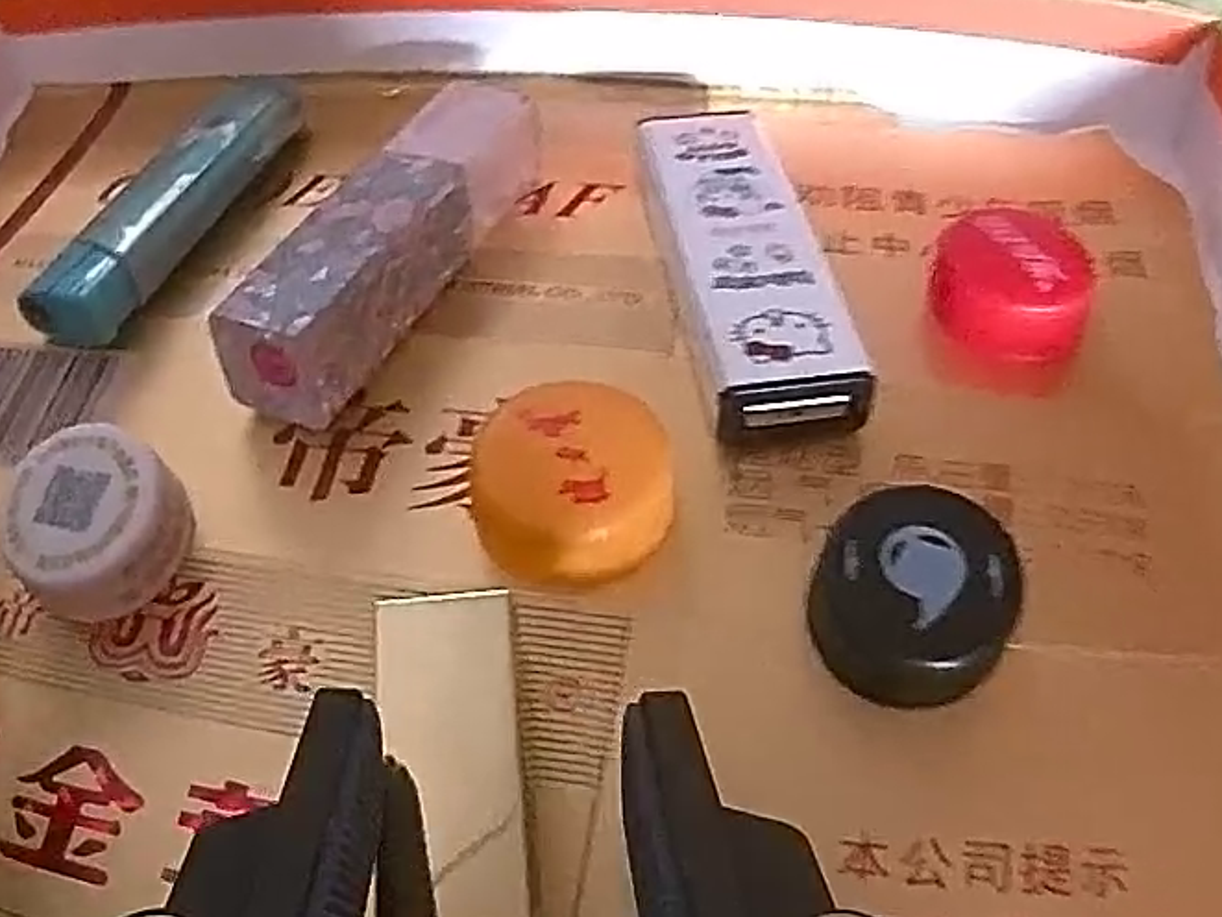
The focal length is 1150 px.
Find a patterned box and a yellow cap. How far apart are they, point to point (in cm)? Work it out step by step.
Patterned box: at (370, 256), depth ≈ 18.2 cm
Yellow cap: at (574, 477), depth ≈ 15.8 cm
Offset across the image ≈ 4.7 cm
Depth offset = 18.2 - 15.8 = 2.4 cm
Distance = sqrt(offset across the image^2 + depth offset^2) = sqrt(4.7^2 + 2.4^2) = 5.3 cm
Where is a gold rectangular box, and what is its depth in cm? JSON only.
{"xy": [468, 792], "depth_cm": 12.9}
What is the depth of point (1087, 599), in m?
0.152
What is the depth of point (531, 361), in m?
0.190
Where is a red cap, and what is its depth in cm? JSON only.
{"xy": [1014, 278], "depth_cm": 17.8}
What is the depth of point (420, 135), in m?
0.206
